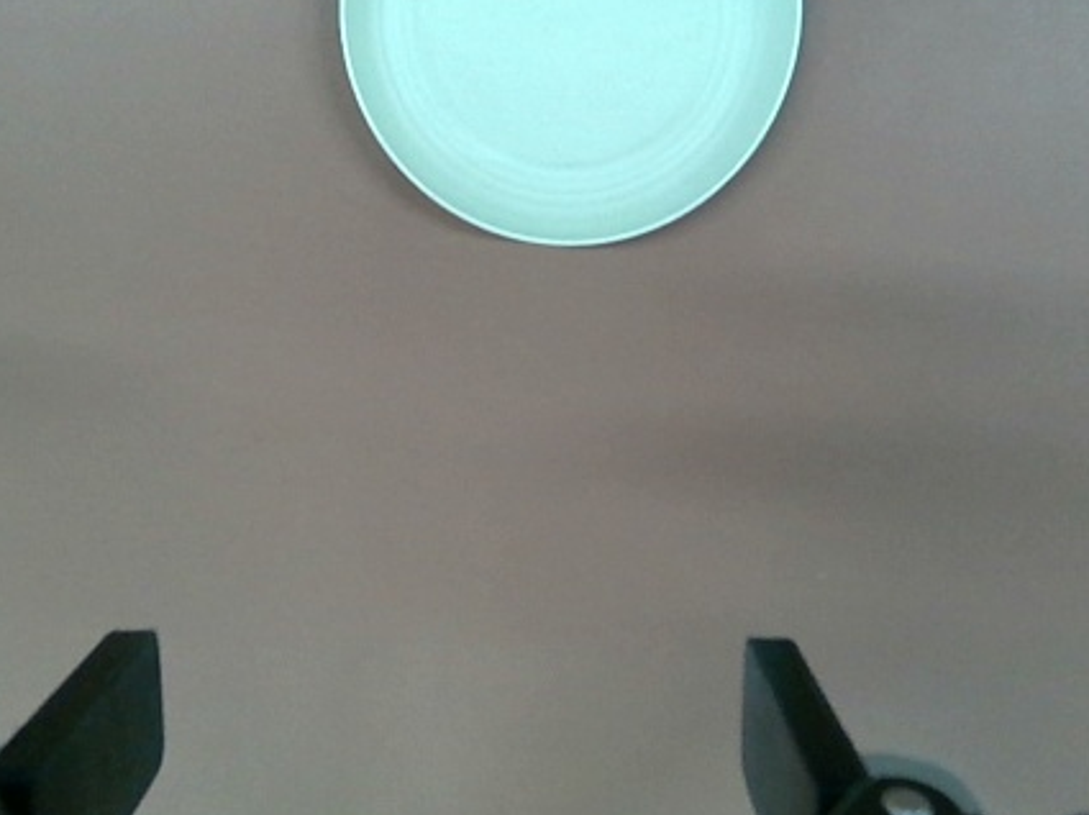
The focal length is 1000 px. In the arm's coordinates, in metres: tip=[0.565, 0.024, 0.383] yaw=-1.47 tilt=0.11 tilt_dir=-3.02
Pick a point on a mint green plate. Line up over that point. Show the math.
Mint green plate: at (567, 1)
Going straight down, the gripper lands at: (497, 250)
Offset right in the picture ~ 0.038 m
Offset up in the picture ~ 0.128 m
Picture right, in the arm's axes = (cos(yaw), sin(yaw)) = (cos(-1.47), sin(-1.47)) = (0.101, -0.995)
Picture up, in the arm's axes = (-sin(yaw), cos(yaw)) = (0.995, 0.101)
Move = offset right * picture right + offset up * picture up = 0.038 * (0.101, -0.995) + 0.128 * (0.995, 0.101) = (0.131, -0.025) m
New position = tip + move = (0.565, 0.024) + (0.131, -0.025) = (0.696, -0.001) m
Length of the move = sqrt(0.131**2 + (-0.025)**2) = 0.133 m
Lined up already (within 0.02 m)? 0.133 >= 0.02, so no
